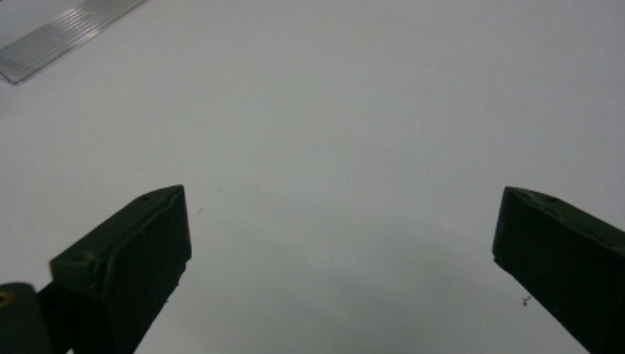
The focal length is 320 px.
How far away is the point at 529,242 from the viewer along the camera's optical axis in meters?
0.08

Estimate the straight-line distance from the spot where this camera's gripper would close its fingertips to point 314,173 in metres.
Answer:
0.09

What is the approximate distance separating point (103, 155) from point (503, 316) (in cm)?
27.5

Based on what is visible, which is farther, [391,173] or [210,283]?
[391,173]

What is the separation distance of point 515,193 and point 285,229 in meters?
0.12

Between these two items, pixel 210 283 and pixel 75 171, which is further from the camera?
pixel 75 171

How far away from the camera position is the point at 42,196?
0.23m

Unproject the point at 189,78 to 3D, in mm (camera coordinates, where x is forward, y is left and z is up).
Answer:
(289, 111, 88)

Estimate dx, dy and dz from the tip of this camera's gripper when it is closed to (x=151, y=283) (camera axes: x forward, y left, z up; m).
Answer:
(-0.043, 0.044, -0.017)

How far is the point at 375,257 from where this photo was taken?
167mm

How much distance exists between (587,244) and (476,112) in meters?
0.17

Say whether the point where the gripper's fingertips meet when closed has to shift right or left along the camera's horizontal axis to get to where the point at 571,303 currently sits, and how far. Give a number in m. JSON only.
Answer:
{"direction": "right", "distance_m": 0.048}

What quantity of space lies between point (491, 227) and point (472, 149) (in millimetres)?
55

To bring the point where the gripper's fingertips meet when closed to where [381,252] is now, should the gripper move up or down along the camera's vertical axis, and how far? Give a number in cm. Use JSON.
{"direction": "down", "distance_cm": 3.4}

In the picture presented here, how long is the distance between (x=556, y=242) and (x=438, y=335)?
90 mm

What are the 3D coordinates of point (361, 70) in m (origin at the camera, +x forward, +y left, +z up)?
(0.263, -0.041, 0.087)

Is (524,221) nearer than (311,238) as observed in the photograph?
Yes

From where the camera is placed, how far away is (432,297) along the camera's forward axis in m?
0.15

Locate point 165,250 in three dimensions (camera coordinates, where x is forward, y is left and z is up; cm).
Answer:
(7.6, 3.5, -1.7)

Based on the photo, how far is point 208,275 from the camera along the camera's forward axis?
174 mm

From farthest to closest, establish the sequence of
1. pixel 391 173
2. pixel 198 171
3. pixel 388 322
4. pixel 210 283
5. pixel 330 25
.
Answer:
pixel 330 25
pixel 198 171
pixel 391 173
pixel 210 283
pixel 388 322

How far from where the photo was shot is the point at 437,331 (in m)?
0.14

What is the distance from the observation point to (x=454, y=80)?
0.24m

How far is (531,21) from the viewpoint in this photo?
0.27m

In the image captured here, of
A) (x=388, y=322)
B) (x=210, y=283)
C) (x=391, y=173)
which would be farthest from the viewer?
(x=391, y=173)

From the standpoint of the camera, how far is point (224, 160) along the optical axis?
0.22 m

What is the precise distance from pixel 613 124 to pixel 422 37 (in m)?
0.15
